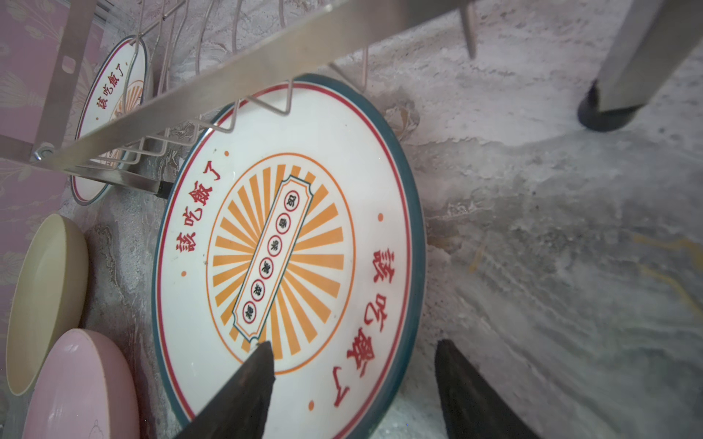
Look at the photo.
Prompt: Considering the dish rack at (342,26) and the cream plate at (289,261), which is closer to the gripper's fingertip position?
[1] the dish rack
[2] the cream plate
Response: 2

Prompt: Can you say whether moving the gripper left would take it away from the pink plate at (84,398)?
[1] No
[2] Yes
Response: 1

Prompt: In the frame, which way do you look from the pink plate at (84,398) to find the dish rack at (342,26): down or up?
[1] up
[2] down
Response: 1

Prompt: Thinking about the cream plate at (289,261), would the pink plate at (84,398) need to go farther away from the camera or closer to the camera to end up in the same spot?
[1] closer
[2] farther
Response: 1

